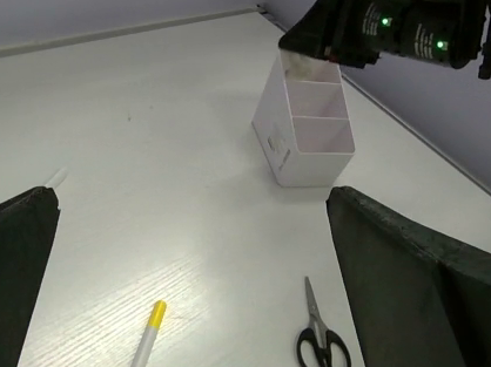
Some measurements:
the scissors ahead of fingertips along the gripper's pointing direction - 53 millimetres
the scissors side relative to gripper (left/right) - right
